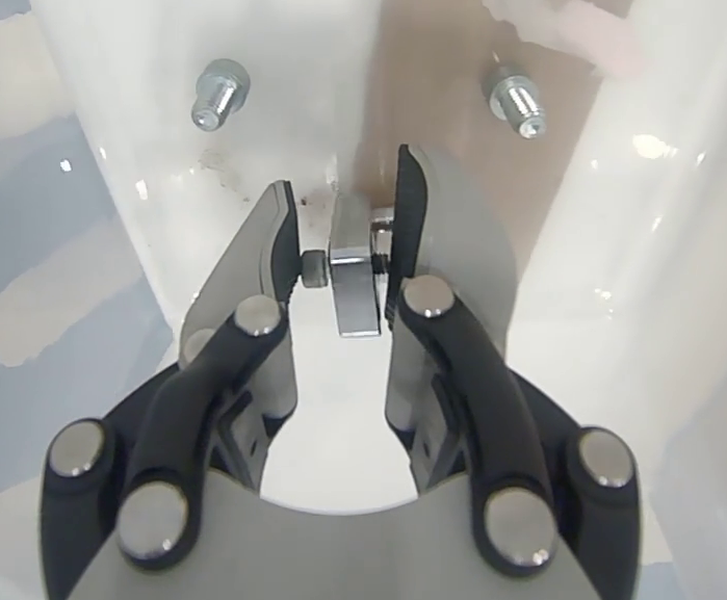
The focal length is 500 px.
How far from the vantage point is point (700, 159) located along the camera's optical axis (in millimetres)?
146

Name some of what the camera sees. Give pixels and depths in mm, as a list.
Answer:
- small metal fitting [356, 286]: 124 mm

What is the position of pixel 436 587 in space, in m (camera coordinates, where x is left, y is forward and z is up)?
(-0.008, 0.063, -0.031)

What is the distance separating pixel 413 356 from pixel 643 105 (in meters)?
0.101

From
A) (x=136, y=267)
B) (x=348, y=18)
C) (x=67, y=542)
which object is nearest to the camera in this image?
(x=67, y=542)

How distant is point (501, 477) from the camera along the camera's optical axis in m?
0.070

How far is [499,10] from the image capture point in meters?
0.109

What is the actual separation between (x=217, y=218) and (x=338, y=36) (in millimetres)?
69

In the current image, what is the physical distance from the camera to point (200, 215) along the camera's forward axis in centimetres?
15.1

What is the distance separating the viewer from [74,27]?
0.102 meters

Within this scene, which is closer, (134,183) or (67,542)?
(67,542)

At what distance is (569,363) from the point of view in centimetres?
22.5

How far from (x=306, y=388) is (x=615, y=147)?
15.5 cm

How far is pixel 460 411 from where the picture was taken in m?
0.077

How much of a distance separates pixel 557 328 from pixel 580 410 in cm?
6.7

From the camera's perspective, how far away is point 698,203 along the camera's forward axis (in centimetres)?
16.0

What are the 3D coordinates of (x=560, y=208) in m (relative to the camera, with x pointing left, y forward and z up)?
(-0.063, 0.159, 0.029)

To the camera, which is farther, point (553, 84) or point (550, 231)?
point (550, 231)
